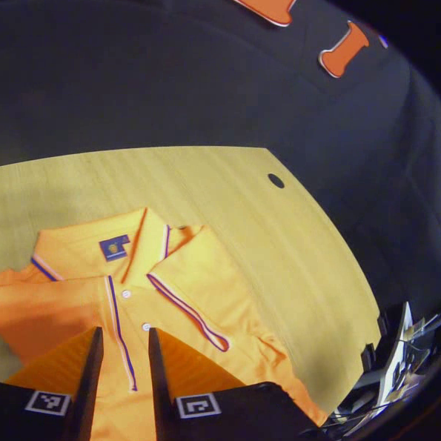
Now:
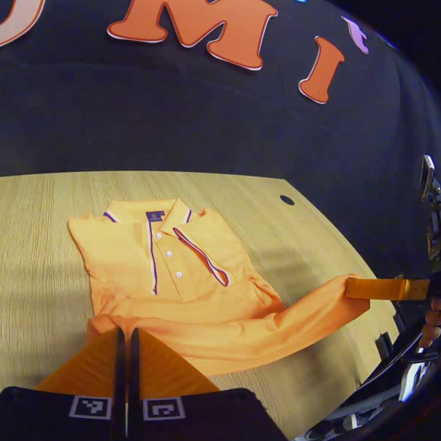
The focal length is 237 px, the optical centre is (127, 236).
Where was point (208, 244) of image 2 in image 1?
[200, 292]
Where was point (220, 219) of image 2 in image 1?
[212, 238]
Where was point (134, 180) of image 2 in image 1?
[71, 172]
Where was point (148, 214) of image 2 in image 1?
[104, 246]
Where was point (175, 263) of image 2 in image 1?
hidden
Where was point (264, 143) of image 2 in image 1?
[261, 110]
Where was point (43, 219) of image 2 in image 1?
out of view
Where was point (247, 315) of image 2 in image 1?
hidden
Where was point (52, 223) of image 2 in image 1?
out of view
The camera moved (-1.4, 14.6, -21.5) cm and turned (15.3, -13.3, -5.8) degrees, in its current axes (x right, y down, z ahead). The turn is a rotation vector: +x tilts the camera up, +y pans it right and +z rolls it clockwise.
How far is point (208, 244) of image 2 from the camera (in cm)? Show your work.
Same point in image 1: (200, 292)
Lens distortion: too large to triangulate
Estimated depth ≈ 43.9 cm
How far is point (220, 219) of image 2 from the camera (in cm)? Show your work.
Same point in image 1: (212, 238)
Lens distortion: too large to triangulate
Estimated depth ≈ 50.0 cm
